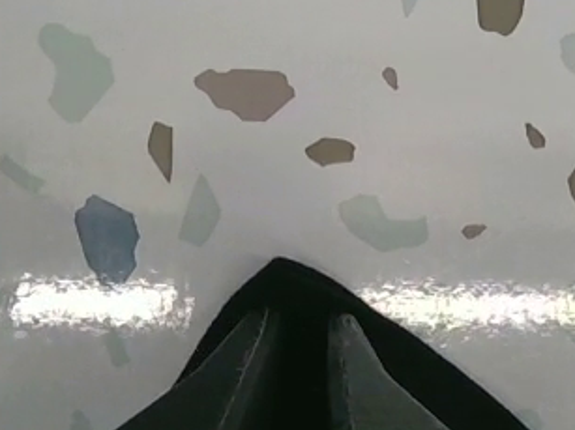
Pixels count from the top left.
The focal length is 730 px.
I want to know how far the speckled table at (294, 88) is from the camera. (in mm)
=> 159mm
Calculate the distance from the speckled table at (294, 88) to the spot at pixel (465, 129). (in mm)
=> 38mm
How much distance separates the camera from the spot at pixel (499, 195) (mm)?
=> 157mm
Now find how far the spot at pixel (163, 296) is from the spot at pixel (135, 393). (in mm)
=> 21mm
